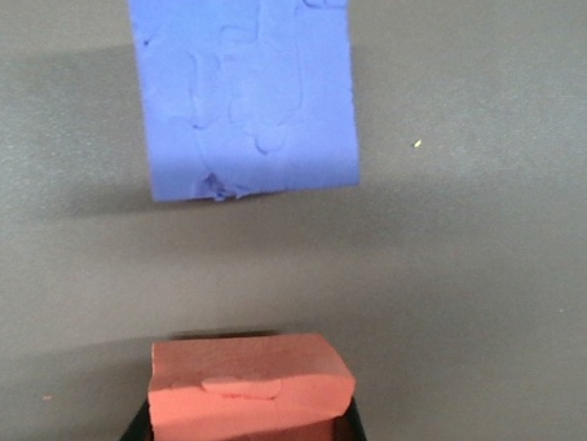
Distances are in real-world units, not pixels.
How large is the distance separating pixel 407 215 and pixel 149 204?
10.9 cm

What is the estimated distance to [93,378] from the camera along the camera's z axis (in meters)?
0.193

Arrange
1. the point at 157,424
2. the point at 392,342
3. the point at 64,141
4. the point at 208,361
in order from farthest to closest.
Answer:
the point at 392,342 > the point at 64,141 > the point at 208,361 > the point at 157,424

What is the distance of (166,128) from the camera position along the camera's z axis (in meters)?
0.142

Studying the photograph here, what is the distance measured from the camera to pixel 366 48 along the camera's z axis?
0.698ft

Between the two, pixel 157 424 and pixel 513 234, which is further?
pixel 513 234

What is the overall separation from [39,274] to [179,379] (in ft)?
0.272

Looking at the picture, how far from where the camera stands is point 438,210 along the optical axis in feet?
0.735

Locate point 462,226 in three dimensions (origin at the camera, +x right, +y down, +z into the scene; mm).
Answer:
(76, 3, 227)

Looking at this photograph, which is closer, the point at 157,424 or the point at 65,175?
the point at 157,424

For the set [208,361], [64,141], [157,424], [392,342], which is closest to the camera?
[157,424]

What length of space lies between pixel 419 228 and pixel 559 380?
0.109m

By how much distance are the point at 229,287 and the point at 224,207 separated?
0.033m

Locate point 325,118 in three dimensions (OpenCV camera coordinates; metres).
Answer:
(0.009, -0.030, 0.152)

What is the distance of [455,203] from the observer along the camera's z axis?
226mm

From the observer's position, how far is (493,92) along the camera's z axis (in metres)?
0.227

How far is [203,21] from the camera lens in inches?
5.57

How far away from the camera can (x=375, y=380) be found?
0.221 metres

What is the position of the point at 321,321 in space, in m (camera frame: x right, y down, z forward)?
(0.012, 0.044, 0.214)

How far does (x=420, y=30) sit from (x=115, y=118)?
131 mm

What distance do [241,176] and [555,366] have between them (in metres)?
0.192

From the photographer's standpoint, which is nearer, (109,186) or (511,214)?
(109,186)

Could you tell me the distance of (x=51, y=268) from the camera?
188 mm
